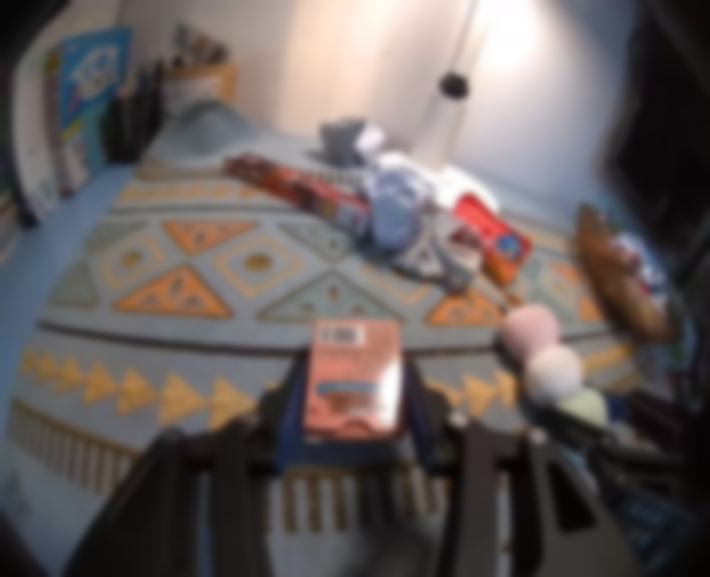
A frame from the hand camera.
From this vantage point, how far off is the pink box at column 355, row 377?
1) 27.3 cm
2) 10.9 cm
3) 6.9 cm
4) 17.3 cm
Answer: 2
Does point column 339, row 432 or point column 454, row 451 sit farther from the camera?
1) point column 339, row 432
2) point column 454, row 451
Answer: 1
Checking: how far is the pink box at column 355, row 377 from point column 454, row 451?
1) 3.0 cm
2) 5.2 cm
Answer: 2
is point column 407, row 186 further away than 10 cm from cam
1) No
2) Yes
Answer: 2
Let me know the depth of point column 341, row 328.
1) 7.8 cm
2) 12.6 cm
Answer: 2
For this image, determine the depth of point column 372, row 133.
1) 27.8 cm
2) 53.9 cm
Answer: 1
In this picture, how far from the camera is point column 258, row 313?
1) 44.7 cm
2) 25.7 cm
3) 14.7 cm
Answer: 3
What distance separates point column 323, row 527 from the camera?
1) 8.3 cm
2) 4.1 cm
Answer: 1
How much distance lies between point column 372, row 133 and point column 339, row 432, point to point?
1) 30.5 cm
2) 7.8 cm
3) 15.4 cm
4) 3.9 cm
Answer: 1
